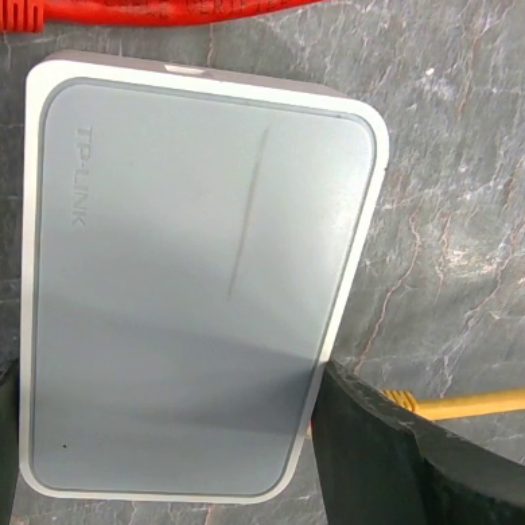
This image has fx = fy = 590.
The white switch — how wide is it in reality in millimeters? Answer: 69 millimeters
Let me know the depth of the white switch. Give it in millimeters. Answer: 122 millimeters
